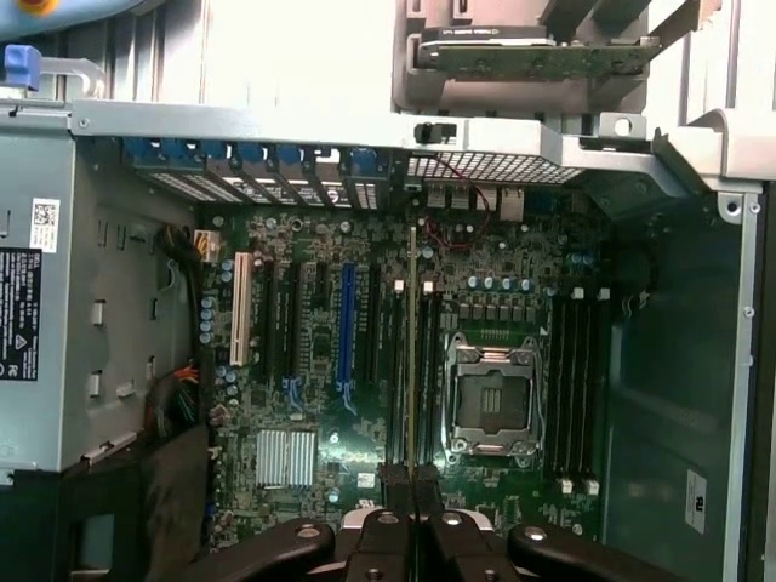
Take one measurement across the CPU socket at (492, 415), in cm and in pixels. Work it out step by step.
Physical size ≈ 8.5 cm
Edge pixels: (492, 347), (492, 455)
Size in the image = 455 - 347 = 108 px
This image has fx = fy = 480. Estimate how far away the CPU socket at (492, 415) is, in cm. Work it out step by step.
Depth = focal length * physical size / size in the image = 480 * 8.5 / 108 = 37.8 cm
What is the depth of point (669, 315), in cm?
30.5
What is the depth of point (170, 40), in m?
0.387
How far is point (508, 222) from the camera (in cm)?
37.8
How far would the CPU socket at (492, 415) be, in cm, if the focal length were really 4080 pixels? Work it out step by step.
Depth = focal length * physical size / size in the image = 4080 * 8.5 / 108 = 321.1 cm
